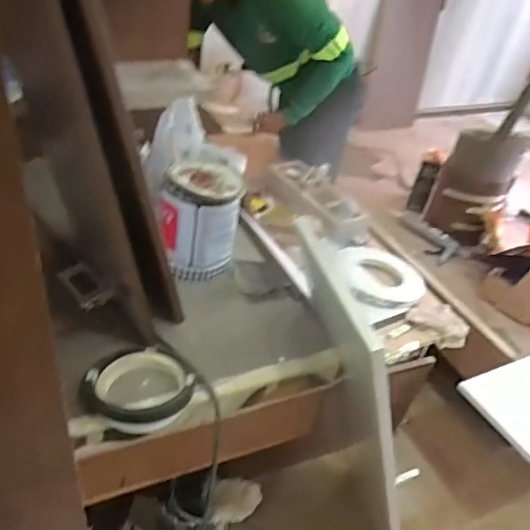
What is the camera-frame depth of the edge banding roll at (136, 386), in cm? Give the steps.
Edges: (78, 391), (194, 391)
Real span across the view ~ 19.8 cm
Apparent span = 194 - 78 = 116 px
Focal length ~ 530 px
Distance from the camera = focal length * real span / apparent span = 530 * 19.8 / 116 = 90.5 cm
